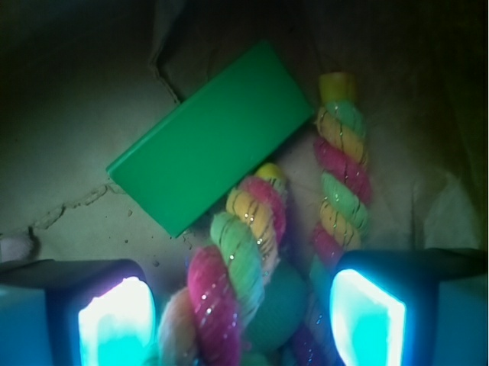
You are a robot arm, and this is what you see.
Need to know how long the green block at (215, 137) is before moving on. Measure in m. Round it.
~0.06 metres
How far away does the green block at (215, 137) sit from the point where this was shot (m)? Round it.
~0.08 metres
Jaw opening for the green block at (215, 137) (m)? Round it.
~0.03 metres
